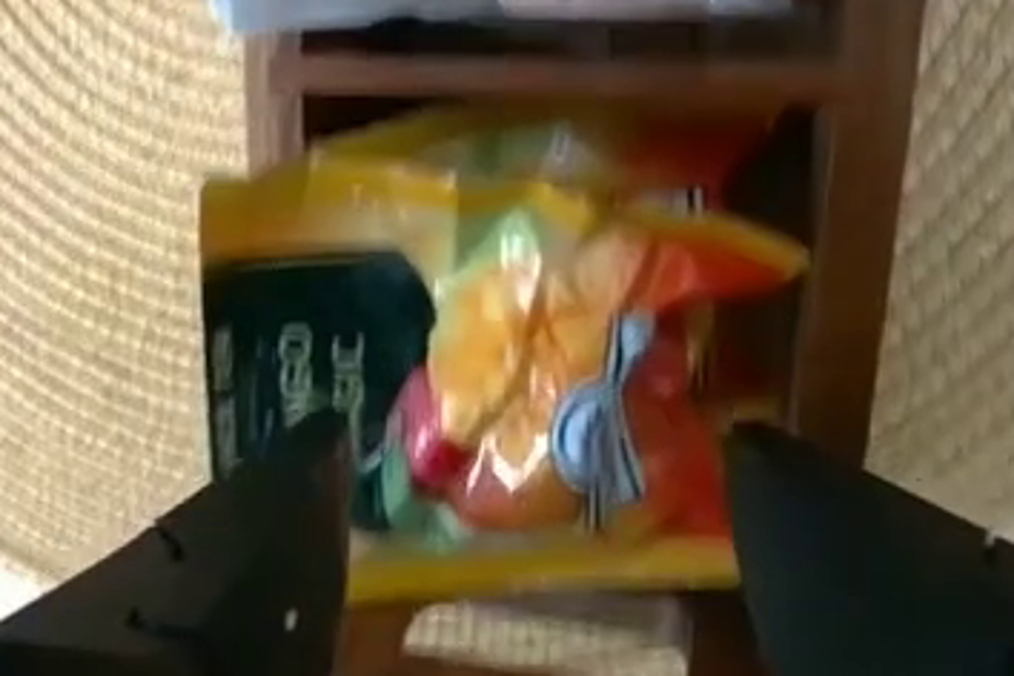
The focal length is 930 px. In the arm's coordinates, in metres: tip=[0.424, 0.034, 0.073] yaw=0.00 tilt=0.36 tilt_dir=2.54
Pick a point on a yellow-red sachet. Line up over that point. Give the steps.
Yellow-red sachet: at (528, 390)
Going straight down, the gripper lands at: (571, 430)
Offset right in the image ≈ -0.006 m
Offset up in the image ≈ 0.005 m
Image right, in the arm's axes = (cos(yaw), sin(yaw)) = (cos(0.00), sin(0.00)) = (1.000, 0.000)
Image up, in the arm's axes = (-sin(yaw), cos(yaw)) = (0.000, 1.000)
Move = offset right × image right + offset up × image up = -0.006 × (1.000, 0.000) + 0.005 × (0.000, 1.000) = (-0.006, 0.005) m
Goal = tip + move = (0.424, 0.034) + (-0.006, 0.005) = (0.418, 0.039) m
Distance to move = √((-0.006)² + 0.005²) = 0.008 m
Lined up to begin with (within 0.02 m)? 0.008 < 0.02, so yes
